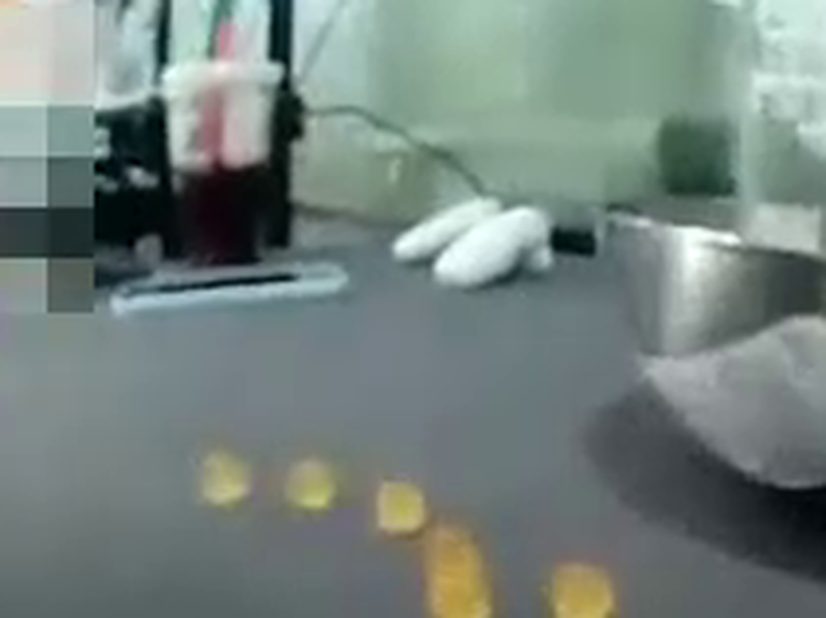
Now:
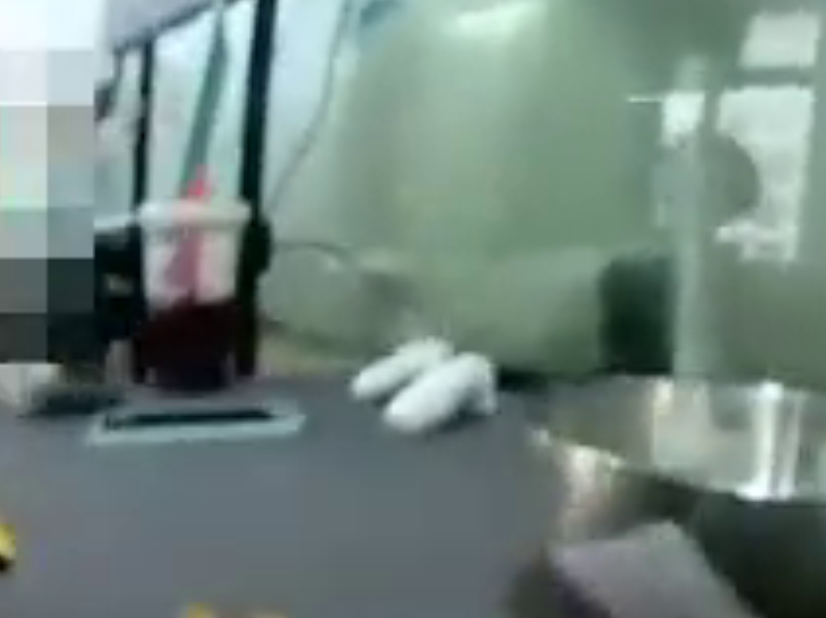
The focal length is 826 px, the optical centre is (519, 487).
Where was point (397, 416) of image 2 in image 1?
[448, 271]
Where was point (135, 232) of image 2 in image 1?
[156, 104]
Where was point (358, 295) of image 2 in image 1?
[394, 170]
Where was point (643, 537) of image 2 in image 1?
[772, 340]
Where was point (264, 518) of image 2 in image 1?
[306, 371]
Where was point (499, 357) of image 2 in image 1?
[553, 215]
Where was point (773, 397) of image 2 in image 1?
out of view
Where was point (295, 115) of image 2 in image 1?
out of view
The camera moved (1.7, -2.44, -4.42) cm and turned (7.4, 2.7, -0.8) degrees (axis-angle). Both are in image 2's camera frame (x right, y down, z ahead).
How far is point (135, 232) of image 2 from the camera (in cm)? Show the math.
In image 1: (156, 104)
Lens distortion: too large to triangulate
Depth ≈ 75.1 cm
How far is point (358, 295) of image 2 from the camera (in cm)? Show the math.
In image 1: (394, 170)
Lens distortion: too large to triangulate
Depth ≈ 130.0 cm
